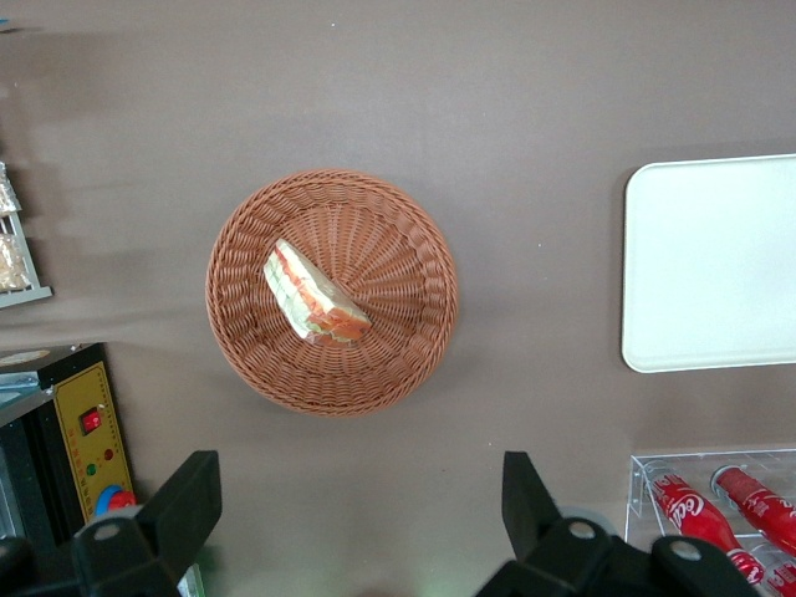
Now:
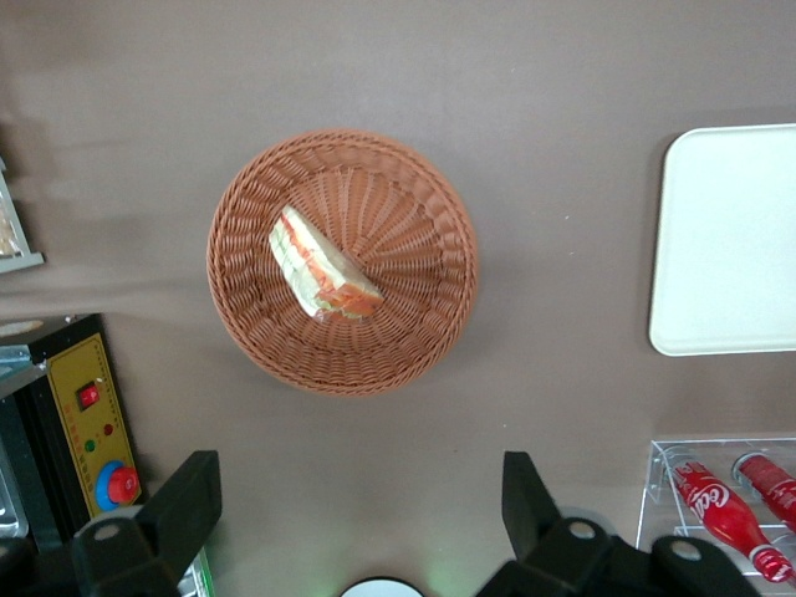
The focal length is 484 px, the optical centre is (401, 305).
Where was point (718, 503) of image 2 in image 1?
[693, 512]
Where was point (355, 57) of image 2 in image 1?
[341, 105]
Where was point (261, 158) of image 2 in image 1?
[256, 196]
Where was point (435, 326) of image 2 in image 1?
[420, 348]
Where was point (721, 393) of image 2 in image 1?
[694, 408]
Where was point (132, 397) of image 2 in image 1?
[132, 423]
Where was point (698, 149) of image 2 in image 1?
[655, 182]
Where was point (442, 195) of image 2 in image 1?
[422, 227]
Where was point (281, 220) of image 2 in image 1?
[275, 252]
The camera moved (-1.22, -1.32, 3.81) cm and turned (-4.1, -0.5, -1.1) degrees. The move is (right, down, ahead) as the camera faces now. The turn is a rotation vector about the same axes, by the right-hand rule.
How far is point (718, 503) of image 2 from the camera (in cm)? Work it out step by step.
Same point in image 1: (693, 512)
Lens distortion: small
With the camera's turn undone = (693, 512) rotated by (4.1, 0.5, 1.1) degrees = (687, 479)
Parallax in x = 687 - 718 = -31 px
Pixels from centre = 687 - 401 = 286 px
Depth = (focal length · move right - pixels from centre · move ahead) / parallax = (484 · (-1.22) - 286 · 3.81) / (-31) = (-590.48 - 1089.66) / (-31) = -1680.14 / (-31) = 54.2 cm
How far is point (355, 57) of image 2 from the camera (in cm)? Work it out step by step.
Same point in image 1: (341, 105)
Lens distortion: small
With the camera's turn undone = (341, 105) rotated by (4.1, 0.5, 1.1) degrees = (348, 62)
Parallax in x = 348 - 355 = -7 px, too small to triangulate
Depth by eye ≈ 51.4 cm
